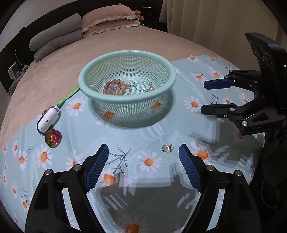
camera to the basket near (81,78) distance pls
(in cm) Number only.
18.6

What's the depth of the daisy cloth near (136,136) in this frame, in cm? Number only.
20.9

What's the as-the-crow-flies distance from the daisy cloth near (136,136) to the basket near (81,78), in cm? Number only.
15.7

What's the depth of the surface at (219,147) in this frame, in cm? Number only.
18.9

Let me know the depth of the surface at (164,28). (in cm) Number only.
130.2

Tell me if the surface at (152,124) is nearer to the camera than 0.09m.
no

